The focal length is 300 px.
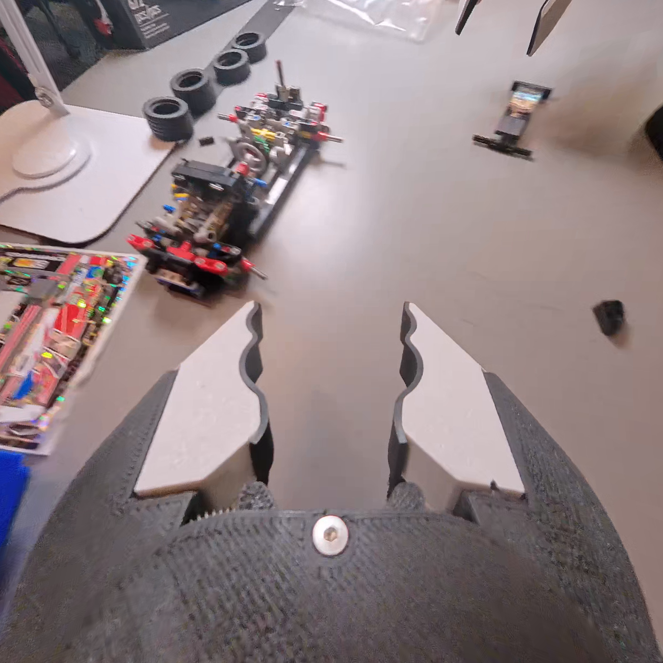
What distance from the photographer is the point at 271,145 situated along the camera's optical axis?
26.9cm

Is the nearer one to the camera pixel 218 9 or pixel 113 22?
pixel 113 22

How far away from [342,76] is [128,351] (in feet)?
1.224

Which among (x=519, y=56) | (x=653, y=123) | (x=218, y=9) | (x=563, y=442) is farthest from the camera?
(x=218, y=9)

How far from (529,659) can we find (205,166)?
0.271 meters

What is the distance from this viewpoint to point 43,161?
299mm

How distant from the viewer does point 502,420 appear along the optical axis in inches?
2.98

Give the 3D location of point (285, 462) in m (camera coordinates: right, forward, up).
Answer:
(-0.029, 0.189, -0.083)

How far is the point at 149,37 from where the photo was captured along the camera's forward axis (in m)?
0.385

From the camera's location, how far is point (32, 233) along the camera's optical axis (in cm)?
27.7

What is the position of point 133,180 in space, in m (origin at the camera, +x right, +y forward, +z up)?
(-0.194, 0.294, 0.148)

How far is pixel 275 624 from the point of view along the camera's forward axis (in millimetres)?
41

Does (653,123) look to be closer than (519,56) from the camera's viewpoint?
Yes

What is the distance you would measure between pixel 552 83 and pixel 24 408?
567mm

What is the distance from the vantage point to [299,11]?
412 millimetres

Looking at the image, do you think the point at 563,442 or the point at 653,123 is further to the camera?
the point at 653,123

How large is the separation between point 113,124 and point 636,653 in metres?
0.488

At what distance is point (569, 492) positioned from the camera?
0.060m

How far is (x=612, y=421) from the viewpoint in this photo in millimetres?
187

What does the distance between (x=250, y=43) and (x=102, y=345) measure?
40.3 centimetres

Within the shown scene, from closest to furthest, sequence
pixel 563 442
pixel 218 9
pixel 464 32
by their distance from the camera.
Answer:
1. pixel 563 442
2. pixel 464 32
3. pixel 218 9

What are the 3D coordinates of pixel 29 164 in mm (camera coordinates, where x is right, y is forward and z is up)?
(-298, 297, 165)

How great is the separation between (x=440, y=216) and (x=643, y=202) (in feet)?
0.560
